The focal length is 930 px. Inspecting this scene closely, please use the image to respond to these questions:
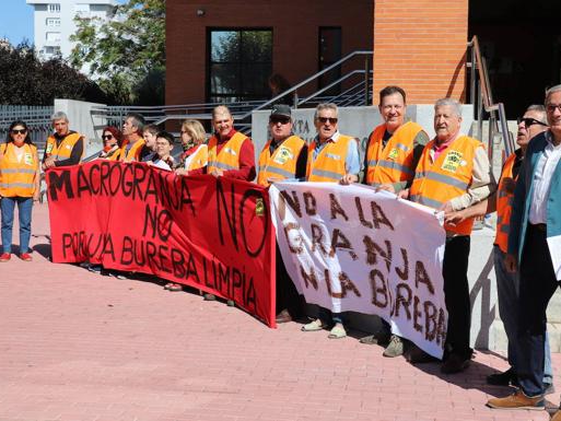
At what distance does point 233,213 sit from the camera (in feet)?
29.7

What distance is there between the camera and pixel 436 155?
676cm

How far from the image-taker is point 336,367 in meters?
6.82

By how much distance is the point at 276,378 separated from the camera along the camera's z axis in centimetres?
650

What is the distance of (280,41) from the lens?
23.5 m

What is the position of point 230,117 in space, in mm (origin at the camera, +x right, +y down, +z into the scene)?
(-506, -935, 9401)

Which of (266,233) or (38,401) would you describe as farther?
(266,233)

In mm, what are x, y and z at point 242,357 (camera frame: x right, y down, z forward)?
(-292, 1118, 7128)

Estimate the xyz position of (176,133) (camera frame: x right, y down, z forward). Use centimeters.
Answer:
(-254, -187, 2288)

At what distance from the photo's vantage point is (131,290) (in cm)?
1024

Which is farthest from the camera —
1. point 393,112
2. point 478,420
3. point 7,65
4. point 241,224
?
point 7,65

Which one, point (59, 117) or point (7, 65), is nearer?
point (59, 117)

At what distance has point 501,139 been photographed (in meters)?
10.8

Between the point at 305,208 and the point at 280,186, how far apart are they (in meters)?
0.34

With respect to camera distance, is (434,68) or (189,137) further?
(434,68)

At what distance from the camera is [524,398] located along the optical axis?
18.9 ft

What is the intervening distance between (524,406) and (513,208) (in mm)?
1235

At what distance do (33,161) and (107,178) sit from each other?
155 cm

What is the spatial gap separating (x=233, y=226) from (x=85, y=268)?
3436 mm

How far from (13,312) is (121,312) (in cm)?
103

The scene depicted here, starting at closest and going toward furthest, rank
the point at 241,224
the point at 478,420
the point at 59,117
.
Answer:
the point at 478,420
the point at 241,224
the point at 59,117

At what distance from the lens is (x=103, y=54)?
168 ft

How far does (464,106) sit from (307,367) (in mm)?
5741
